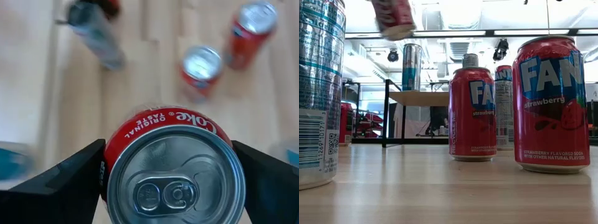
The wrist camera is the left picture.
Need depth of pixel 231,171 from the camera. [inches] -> 3.0 inches
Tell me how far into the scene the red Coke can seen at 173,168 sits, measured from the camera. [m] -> 0.076 metres
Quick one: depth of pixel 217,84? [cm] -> 41.0 centimetres
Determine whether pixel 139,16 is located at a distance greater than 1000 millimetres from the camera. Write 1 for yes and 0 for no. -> 0
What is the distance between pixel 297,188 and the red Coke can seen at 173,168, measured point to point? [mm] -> 39 millimetres
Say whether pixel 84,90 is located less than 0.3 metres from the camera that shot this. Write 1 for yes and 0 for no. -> 0
